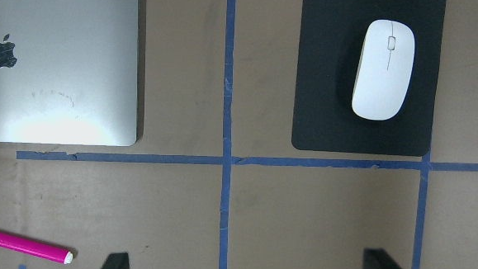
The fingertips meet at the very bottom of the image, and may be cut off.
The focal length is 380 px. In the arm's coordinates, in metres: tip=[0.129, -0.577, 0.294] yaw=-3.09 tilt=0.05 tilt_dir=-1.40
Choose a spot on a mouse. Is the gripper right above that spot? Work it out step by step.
Mouse: at (389, 46)
Going straight down, the gripper lands at: (228, 159)
Gap right in the picture ≈ 0.179 m
Gap up in the picture ≈ 0.126 m
Picture right, in the arm's axes = (cos(yaw), sin(yaw)) = (cos(-3.09), sin(-3.09)) = (-0.999, -0.052)
Picture up, in the arm's axes = (-sin(yaw), cos(yaw)) = (0.052, -0.999)
Move = gap right × picture right + gap up × picture up = 0.179 × (-0.999, -0.052) + 0.126 × (0.052, -0.999) = (-0.172, -0.135) m
New position = tip + move = (0.129, -0.577) + (-0.172, -0.135) = (-0.043, -0.712) m
Distance to move = √((-0.172)² + (-0.135)²) = 0.219 m
Lined up (within 0.02 m)? 0.219 ≥ 0.02, so no
